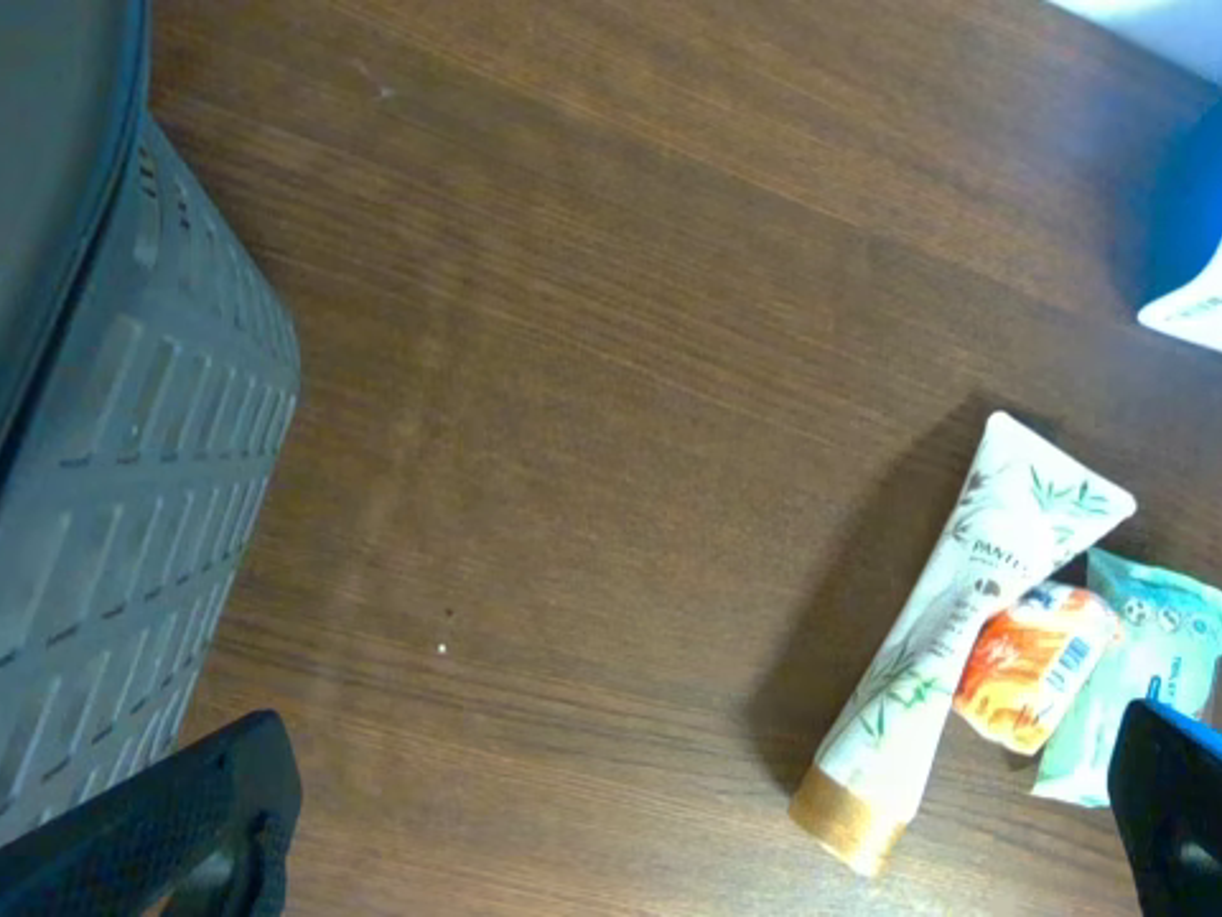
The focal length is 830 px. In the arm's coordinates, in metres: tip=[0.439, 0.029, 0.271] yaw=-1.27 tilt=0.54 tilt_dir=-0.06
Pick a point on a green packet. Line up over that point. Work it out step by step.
Green packet: at (1185, 622)
Where the gripper would land: (577, 562)
Offset right in the picture ≈ 0.276 m
Offset up in the picture ≈ -0.027 m
Picture right, in the arm's axes = (cos(yaw), sin(yaw)) = (cos(-1.27), sin(-1.27)) = (0.296, -0.955)
Picture up, in the arm's axes = (-sin(yaw), cos(yaw)) = (0.955, 0.296)
Move = offset right · picture right + offset up · picture up = 0.276 · (0.296, -0.955) + (-0.027) · (0.955, 0.296) = (0.056, -0.272) m
New position = tip + move = (0.439, 0.029) + (0.056, -0.272) = (0.495, -0.243) m
Distance to move = √(0.056² + (-0.272)²) = 0.278 m
Lined up before moving (within 0.02 m)? 0.278 ≥ 0.02, so no
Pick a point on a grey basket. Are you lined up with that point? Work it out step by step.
Grey basket: at (92, 571)
Where the gripper would land: (577, 562)
Offset right in the picture ≈ -0.107 m
Offset up in the picture ≈ 0.013 m
Picture right, in the arm's axes = (cos(yaw), sin(yaw)) = (cos(-1.27), sin(-1.27)) = (0.296, -0.955)
Picture up, in the arm's axes = (-sin(yaw), cos(yaw)) = (0.955, 0.296)
Move = offset right · picture right + offset up · picture up = -0.107 · (0.296, -0.955) + 0.013 · (0.955, 0.296) = (-0.019, 0.106) m
New position = tip + move = (0.439, 0.029) + (-0.019, 0.106) = (0.420, 0.135) m
Distance to move = √((-0.019)² + 0.106²) = 0.108 m
Lined up (within 0.02 m)? 0.108 ≥ 0.02, so no
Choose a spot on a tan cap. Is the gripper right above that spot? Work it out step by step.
Tan cap: at (856, 831)
Where the gripper would land: (577, 562)
Offset right in the picture ≈ 0.117 m
Offset up in the picture ≈ -0.112 m
Picture right, in the arm's axes = (cos(yaw), sin(yaw)) = (cos(-1.27), sin(-1.27)) = (0.296, -0.955)
Picture up, in the arm's axes = (-sin(yaw), cos(yaw)) = (0.955, 0.296)
Move = offset right · picture right + offset up · picture up = 0.117 · (0.296, -0.955) + (-0.112) · (0.955, 0.296) = (-0.072, -0.145) m
New position = tip + move = (0.439, 0.029) + (-0.072, -0.145) = (0.367, -0.116) m
Distance to move = √((-0.072)² + (-0.145)²) = 0.162 m
Lined up (within 0.02 m)? 0.162 ≥ 0.02, so no
